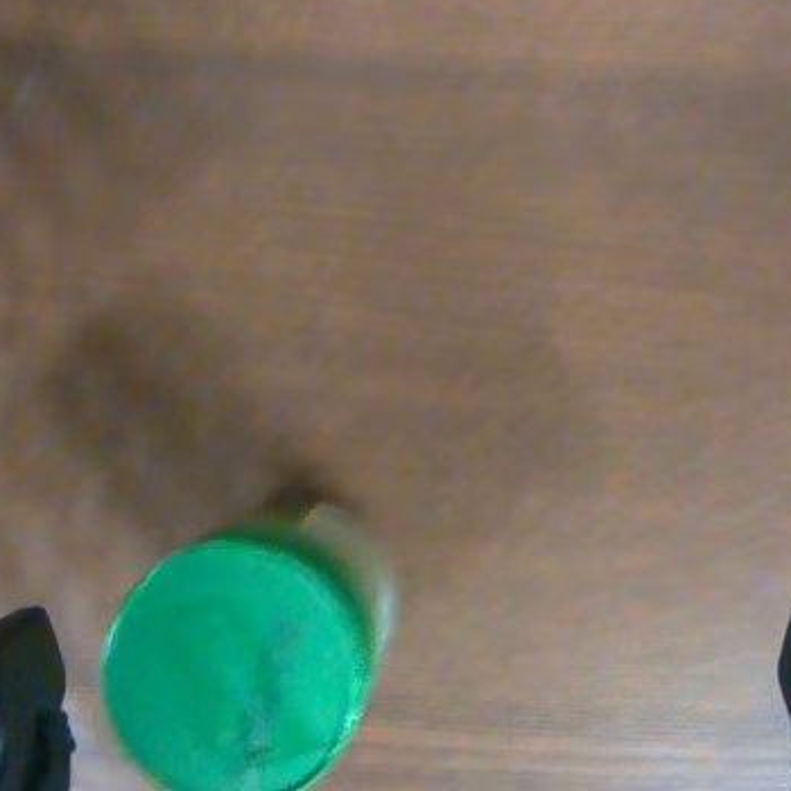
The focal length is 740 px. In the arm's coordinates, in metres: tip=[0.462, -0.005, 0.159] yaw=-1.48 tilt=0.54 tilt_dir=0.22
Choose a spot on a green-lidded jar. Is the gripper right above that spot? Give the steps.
Green-lidded jar: at (256, 618)
Spot straight below the gripper: (460, 517)
Error right in the image ≈ -0.046 m
Error up in the image ≈ -0.016 m
Image right, in the arm's axes = (cos(yaw), sin(yaw)) = (cos(-1.48), sin(-1.48)) = (0.091, -0.996)
Image up, in the arm's axes = (-sin(yaw), cos(yaw)) = (0.996, 0.091)
Move = error right × image right + error up × image up = -0.046 × (0.091, -0.996) + (-0.016) × (0.996, 0.091) = (-0.020, 0.044) m
New position = tip + move = (0.462, -0.005) + (-0.020, 0.044) = (0.442, 0.039) m
Distance to move = √((-0.020)² + 0.044²) = 0.048 m
Lined up (within 0.02 m)? 0.048 ≥ 0.02, so no
